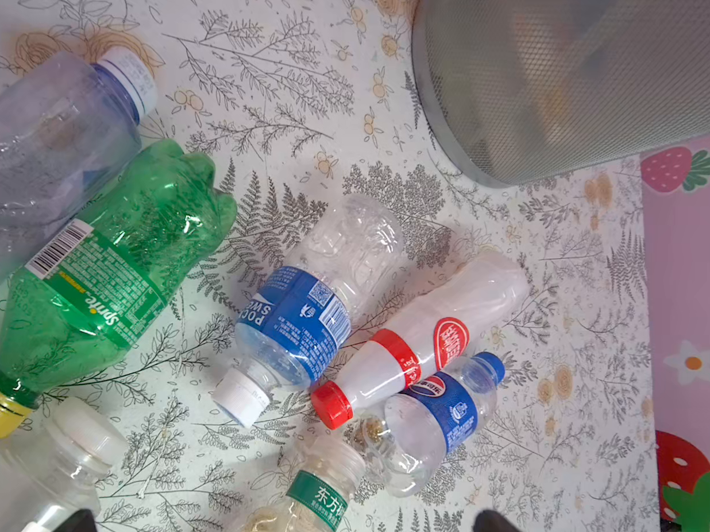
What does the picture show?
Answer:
Several plastic bottles lie on a surface with a plant-patterned covering, next to a grey mesh container.
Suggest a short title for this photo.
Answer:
Plastic Bottles Scattered on a Botanical Print.
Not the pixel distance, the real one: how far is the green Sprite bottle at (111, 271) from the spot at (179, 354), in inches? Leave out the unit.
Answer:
3.4
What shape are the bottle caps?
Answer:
The bottle caps are round, like short cylinders.
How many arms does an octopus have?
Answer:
An octopus has eight arms.
